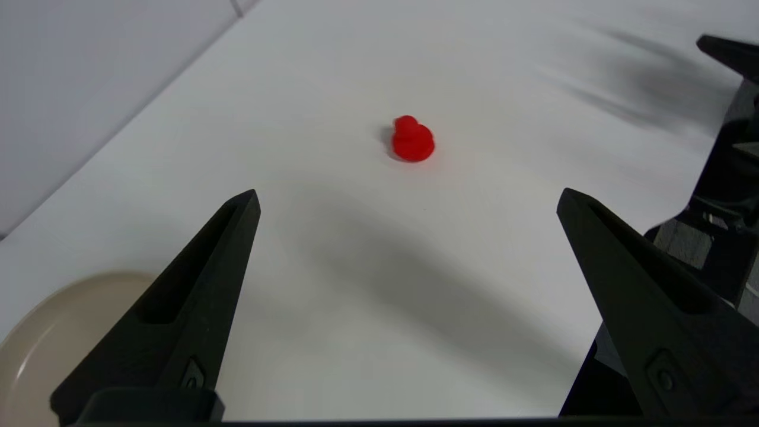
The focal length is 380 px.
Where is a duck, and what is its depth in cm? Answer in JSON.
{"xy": [411, 140], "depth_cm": 40.7}
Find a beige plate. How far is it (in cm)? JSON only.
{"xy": [41, 338], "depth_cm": 37.1}
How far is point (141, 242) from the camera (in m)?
0.421
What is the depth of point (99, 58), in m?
0.432
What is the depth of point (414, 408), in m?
0.332
